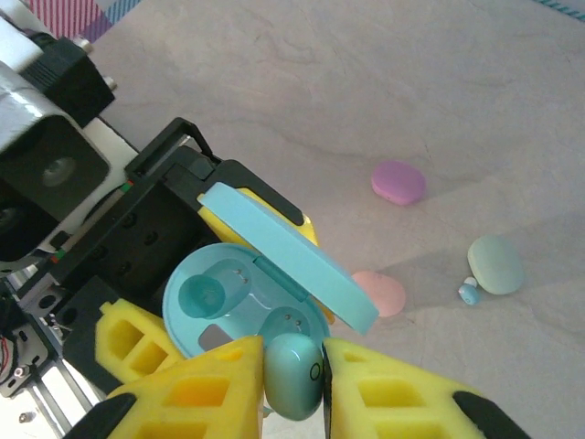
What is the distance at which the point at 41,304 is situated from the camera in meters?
0.133

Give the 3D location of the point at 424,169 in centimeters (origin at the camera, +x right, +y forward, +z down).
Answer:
(15.9, 41.7, -5.9)

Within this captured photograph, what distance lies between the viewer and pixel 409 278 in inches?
15.02

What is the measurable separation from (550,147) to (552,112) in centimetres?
4.6

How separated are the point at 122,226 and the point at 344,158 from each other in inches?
13.25

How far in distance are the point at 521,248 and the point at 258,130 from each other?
33.4 cm

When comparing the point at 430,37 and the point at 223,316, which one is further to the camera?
the point at 430,37

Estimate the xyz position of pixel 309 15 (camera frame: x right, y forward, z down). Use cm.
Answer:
(3.1, 51.8, -29.8)

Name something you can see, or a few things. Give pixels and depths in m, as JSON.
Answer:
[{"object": "purple case", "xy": [398, 182], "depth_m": 0.391}, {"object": "pink case", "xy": [378, 293], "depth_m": 0.358}, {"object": "mint case", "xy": [494, 266], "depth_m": 0.348}, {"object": "teal earbud", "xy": [294, 376], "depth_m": 0.085}]

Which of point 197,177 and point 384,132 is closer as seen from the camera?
point 197,177

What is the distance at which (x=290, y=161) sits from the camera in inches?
17.65

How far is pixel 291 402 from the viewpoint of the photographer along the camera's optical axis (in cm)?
8.6

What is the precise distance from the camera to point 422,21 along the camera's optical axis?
0.483 metres

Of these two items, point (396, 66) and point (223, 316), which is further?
point (396, 66)

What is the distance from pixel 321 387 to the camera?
8.9cm

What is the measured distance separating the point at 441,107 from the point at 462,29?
0.123 m

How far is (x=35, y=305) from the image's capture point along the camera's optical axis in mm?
132

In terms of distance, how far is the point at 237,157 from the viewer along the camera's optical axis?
46.2 centimetres
